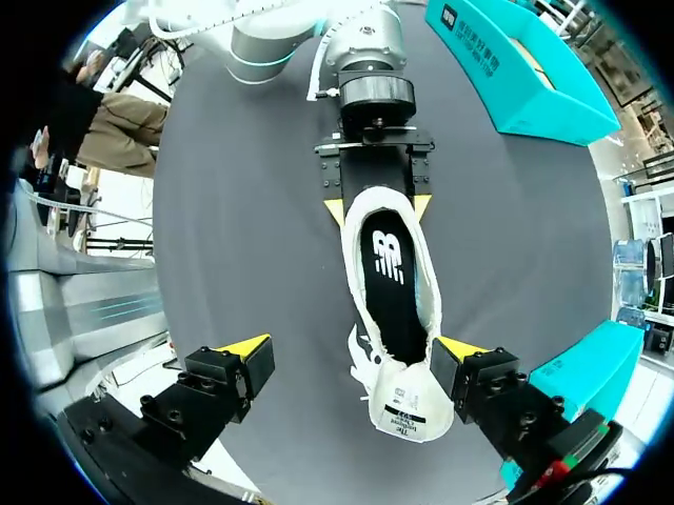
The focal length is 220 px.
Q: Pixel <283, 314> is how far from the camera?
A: 287 millimeters
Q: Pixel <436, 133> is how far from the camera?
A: 267 millimeters
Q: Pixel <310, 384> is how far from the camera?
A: 287 millimeters
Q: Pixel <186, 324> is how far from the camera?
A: 302 millimeters
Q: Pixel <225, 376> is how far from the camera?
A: 61 millimeters
